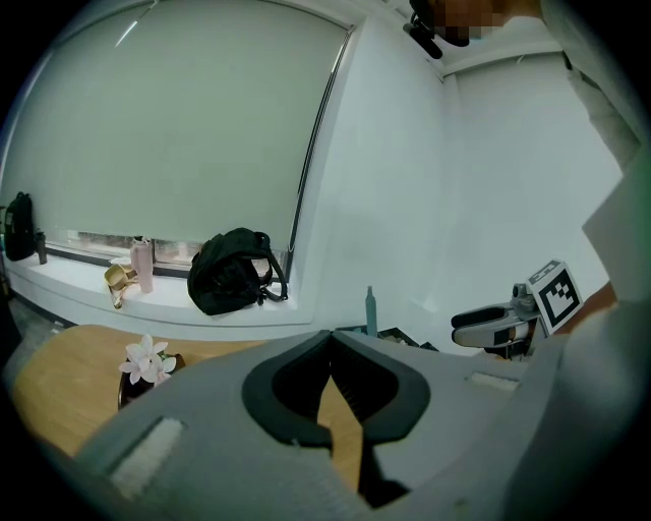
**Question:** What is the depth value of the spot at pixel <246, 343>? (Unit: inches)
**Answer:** Looks like 15.4 in.

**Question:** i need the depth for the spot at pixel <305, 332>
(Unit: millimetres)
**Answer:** Its depth is about 822 mm.

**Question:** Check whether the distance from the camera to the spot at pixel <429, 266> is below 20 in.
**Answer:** No

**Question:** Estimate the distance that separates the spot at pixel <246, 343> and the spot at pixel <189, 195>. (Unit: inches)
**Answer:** Best guess: 28.6 in.

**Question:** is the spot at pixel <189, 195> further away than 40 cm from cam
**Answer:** Yes

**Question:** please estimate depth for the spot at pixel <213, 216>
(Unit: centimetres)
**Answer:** That's 65.0 cm.

